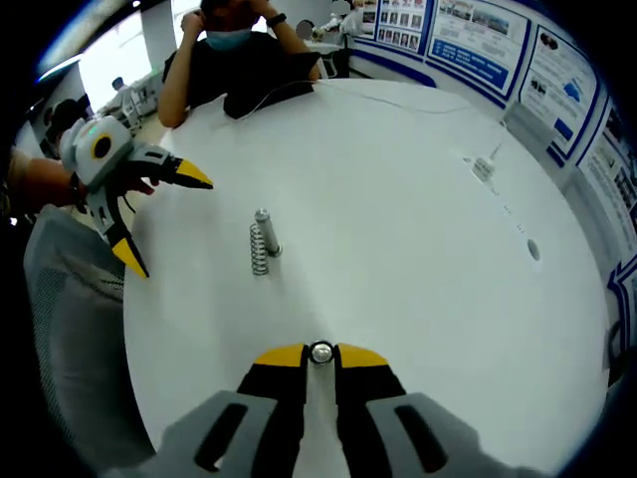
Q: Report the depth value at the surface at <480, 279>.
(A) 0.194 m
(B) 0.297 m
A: (A)
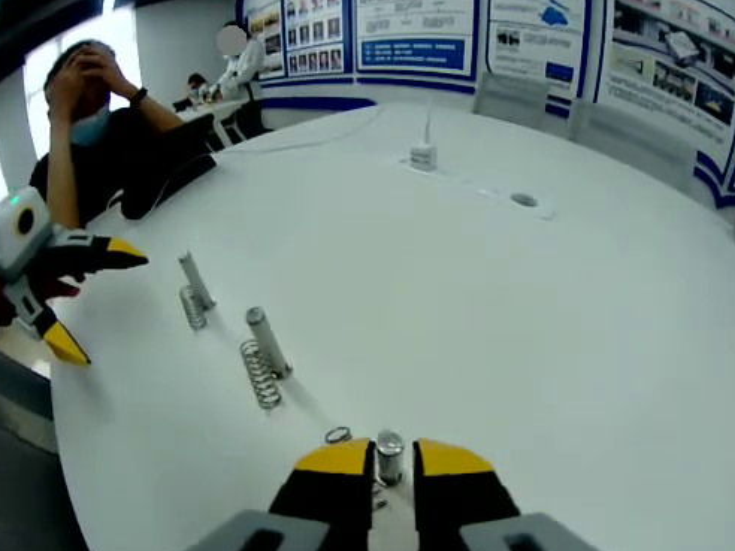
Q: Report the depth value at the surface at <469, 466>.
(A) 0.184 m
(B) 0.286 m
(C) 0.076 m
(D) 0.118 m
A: (C)
